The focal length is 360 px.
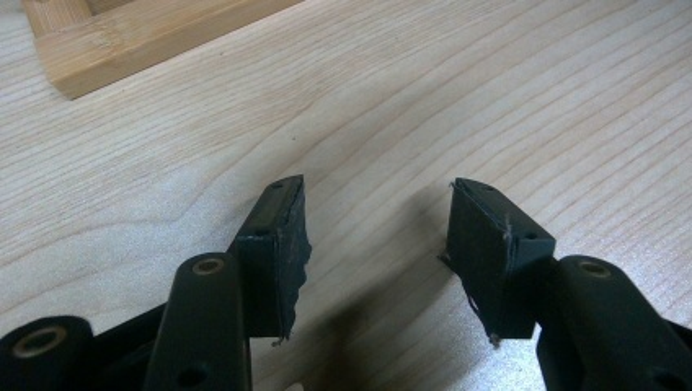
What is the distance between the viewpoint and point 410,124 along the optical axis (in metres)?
0.12

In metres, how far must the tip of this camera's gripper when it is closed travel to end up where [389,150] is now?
0.02

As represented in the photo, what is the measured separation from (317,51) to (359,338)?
0.333 ft

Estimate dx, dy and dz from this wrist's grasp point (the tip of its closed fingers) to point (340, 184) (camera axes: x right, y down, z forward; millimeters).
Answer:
(-12, -11, 2)

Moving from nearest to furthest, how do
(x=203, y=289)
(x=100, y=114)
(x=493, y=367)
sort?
(x=203, y=289)
(x=493, y=367)
(x=100, y=114)

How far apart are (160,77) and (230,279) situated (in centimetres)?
9.8

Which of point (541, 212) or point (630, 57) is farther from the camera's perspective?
point (630, 57)

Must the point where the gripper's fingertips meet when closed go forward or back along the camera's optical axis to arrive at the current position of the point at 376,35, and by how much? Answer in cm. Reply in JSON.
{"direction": "forward", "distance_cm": 2.3}

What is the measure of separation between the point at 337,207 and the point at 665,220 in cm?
10.5

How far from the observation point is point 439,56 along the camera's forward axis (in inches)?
5.25

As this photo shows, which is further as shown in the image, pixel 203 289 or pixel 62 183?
pixel 62 183

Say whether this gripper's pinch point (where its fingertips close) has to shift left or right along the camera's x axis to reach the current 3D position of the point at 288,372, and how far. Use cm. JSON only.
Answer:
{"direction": "left", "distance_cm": 2.6}

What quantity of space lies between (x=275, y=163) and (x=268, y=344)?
5.6cm

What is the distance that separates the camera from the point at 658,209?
0.11 m

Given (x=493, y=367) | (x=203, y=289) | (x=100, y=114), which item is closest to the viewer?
(x=203, y=289)

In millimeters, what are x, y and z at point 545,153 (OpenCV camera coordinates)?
(68, -14, 121)

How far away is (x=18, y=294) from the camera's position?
0.339 feet

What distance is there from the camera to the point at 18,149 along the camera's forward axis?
11.8cm

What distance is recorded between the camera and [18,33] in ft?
0.44

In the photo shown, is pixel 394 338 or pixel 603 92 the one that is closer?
pixel 394 338

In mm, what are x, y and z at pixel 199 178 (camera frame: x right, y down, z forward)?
(-48, -6, 116)

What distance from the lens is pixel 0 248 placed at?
0.353 ft

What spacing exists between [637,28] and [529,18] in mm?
42

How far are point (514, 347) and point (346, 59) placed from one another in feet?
0.36

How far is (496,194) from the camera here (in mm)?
83

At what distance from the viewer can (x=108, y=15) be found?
123 millimetres

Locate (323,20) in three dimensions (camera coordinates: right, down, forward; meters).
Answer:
(-0.009, -0.069, 0.138)
